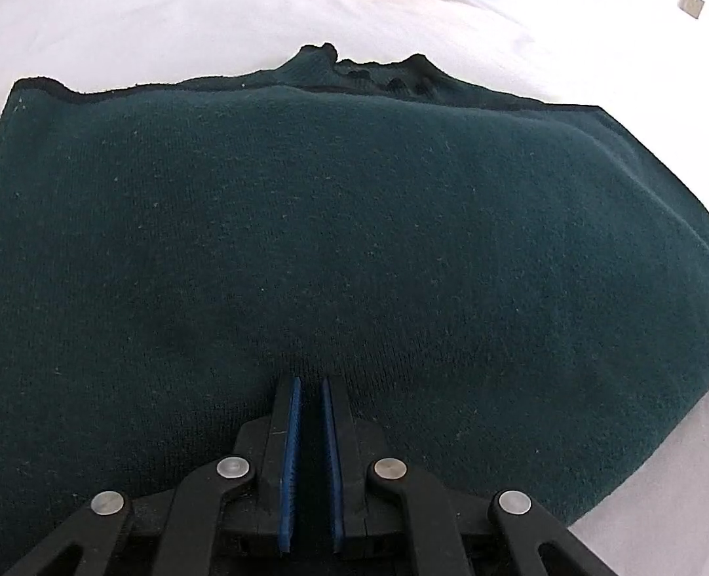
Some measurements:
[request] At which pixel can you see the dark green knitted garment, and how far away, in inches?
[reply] (295,232), 5.6 inches
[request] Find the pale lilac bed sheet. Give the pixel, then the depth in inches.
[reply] (164,22), 12.7 inches
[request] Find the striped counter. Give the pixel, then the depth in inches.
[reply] No striped counter in this image.
